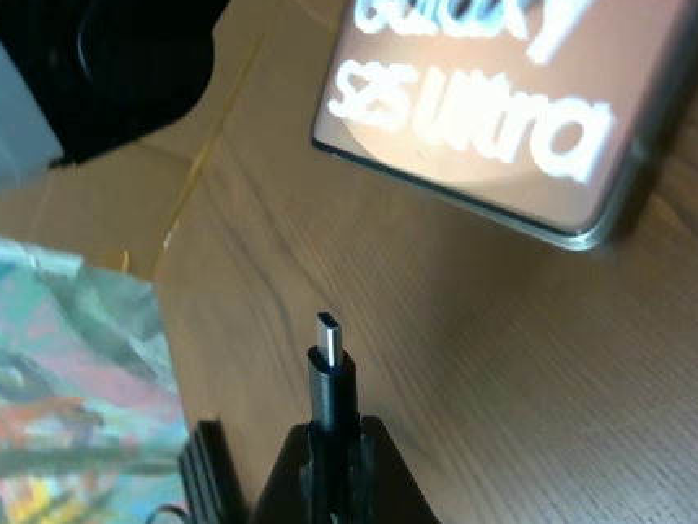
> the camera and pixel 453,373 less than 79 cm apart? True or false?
true
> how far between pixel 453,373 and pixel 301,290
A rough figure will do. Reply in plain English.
Pixel 453,373 and pixel 301,290 are 19 cm apart.
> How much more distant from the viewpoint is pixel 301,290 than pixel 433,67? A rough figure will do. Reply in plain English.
Relative to the camera, pixel 301,290 is deeper than pixel 433,67 by 38 cm.
